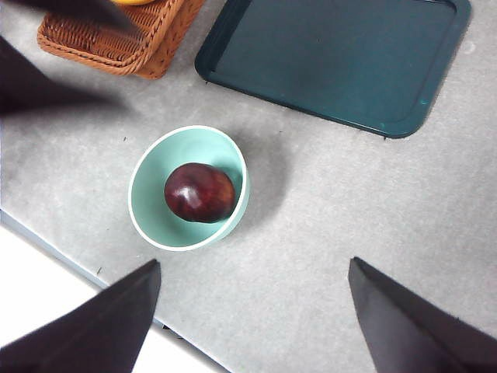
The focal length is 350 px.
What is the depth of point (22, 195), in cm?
45.9
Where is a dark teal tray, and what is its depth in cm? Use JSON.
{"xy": [334, 58], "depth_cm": 37.3}
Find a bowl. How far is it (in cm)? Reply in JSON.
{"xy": [151, 210], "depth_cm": 34.8}
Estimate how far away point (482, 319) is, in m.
0.27
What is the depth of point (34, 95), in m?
0.17
